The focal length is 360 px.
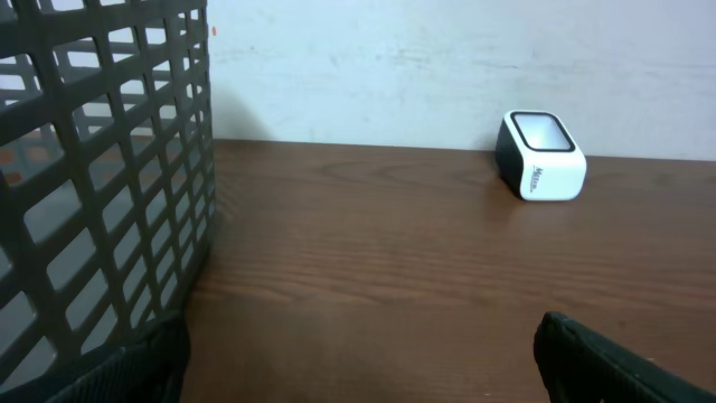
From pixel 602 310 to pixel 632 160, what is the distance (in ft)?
1.426

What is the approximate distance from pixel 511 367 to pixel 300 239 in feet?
0.748

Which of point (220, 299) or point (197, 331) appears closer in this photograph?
point (197, 331)

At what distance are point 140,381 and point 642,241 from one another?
1.692 ft

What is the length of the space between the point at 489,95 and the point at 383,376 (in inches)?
18.25

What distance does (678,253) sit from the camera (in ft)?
1.346

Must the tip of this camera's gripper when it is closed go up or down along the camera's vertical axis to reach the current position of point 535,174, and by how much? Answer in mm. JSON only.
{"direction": "up", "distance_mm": 69}

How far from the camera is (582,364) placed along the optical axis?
0.075 metres

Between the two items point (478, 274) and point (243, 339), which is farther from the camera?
point (478, 274)

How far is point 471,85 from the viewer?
0.557m

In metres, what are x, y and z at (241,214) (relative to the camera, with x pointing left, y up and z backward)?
(0.137, -0.014, -0.417)

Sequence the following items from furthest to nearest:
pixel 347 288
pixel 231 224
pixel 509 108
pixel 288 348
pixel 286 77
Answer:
1. pixel 509 108
2. pixel 286 77
3. pixel 231 224
4. pixel 347 288
5. pixel 288 348

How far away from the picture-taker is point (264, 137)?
23.09 inches

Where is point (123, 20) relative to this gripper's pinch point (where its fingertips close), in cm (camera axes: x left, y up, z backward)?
(10.8, 11.7, -7.0)

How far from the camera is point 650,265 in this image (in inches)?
15.22

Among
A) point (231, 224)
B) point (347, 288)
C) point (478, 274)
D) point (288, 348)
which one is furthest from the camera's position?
point (231, 224)

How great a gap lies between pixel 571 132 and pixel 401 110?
0.962 ft

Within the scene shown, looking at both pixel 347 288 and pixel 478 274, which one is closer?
pixel 347 288

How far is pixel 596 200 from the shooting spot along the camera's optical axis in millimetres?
502

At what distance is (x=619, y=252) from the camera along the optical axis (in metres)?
0.402

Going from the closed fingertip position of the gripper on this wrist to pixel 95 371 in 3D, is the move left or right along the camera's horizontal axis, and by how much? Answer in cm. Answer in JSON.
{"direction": "left", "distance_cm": 4.7}

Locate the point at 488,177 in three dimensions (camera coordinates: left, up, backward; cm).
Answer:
(-19.0, 3.7, -54.0)

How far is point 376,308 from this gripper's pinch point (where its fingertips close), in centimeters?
22.5

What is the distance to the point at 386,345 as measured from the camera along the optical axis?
28.0 cm

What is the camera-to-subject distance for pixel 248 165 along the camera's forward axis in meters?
0.522

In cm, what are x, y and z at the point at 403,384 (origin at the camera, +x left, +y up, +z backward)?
(-3.0, -12.8, -25.4)

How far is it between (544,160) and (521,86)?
17.4 centimetres
